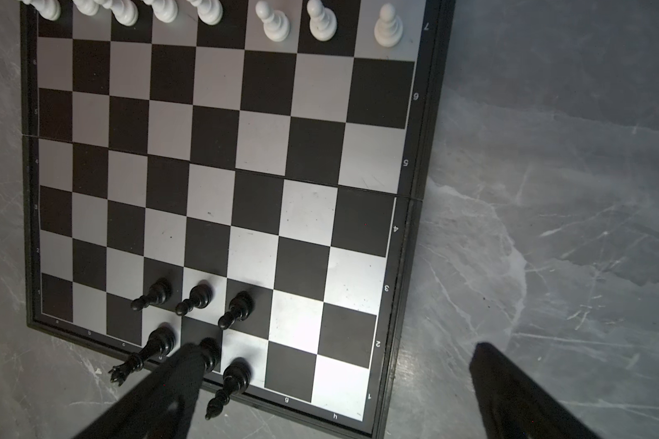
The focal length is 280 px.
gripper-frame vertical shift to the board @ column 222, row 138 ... 3.6 centimetres up
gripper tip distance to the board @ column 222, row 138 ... 14.9 centimetres
